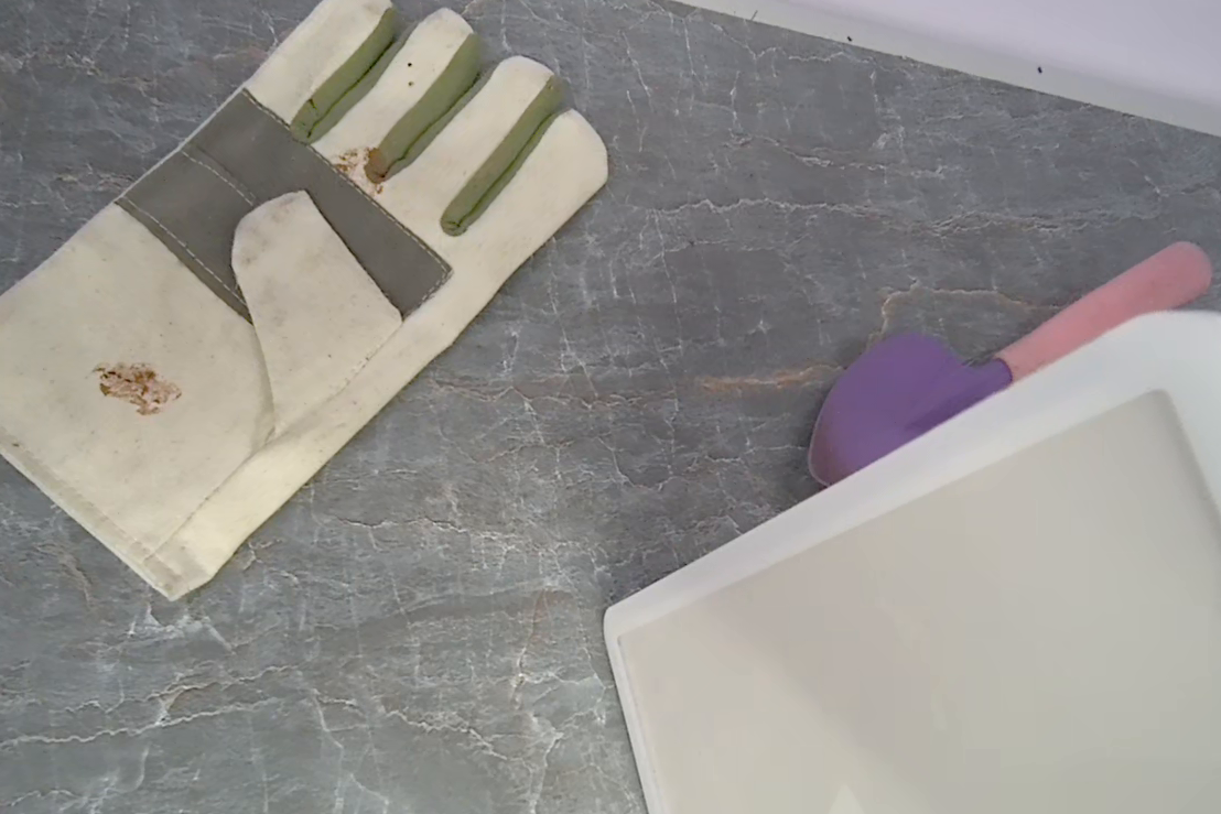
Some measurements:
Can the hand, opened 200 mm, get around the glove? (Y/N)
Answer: Y
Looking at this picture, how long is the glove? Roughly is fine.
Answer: 245 mm or so.
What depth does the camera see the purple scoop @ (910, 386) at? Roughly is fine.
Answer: 332 mm, roughly.
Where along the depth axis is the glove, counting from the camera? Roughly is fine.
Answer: Roughly 290 mm.
